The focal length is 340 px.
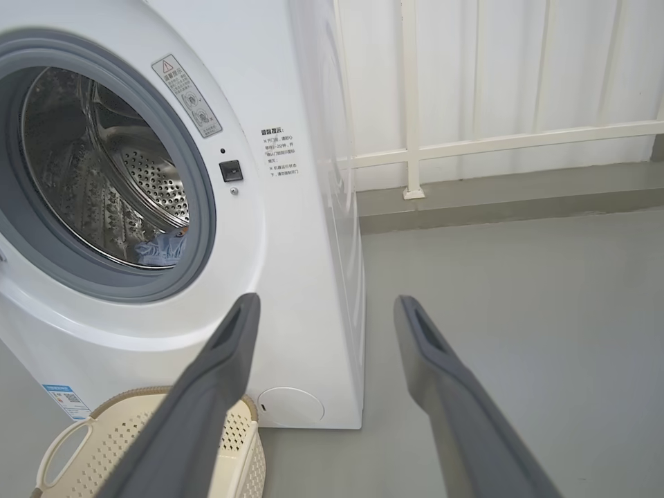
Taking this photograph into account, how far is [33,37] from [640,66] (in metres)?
1.411

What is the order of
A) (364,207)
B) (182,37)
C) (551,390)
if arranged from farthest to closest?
(364,207) → (551,390) → (182,37)

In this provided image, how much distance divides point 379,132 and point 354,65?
214 millimetres

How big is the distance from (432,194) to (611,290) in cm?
58.1

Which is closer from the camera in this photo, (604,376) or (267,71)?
(267,71)

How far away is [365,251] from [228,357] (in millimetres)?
1003

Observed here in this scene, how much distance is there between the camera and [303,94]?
1.019 feet

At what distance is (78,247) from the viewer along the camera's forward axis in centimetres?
51.2

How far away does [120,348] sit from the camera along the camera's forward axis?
0.509m

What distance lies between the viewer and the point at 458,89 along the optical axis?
1040mm

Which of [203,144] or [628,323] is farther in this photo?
[628,323]

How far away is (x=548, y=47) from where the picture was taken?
960 millimetres

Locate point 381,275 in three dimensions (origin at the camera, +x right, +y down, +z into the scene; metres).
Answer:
(0.136, 0.075, 0.944)

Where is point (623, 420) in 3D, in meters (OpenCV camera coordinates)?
(0.442, 0.261, 0.514)

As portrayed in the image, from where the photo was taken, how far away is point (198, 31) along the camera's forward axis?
0.285 m

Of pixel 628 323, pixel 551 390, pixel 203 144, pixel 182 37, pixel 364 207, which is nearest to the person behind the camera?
pixel 182 37

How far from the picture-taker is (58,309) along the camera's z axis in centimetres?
50.6

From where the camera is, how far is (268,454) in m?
0.555

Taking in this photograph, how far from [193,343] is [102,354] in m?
0.172

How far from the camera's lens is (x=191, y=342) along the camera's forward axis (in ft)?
1.603

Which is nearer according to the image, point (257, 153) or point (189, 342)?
point (257, 153)

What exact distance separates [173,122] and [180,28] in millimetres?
92

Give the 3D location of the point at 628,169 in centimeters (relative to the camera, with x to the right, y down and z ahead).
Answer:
(98.9, -26.4, 114.1)
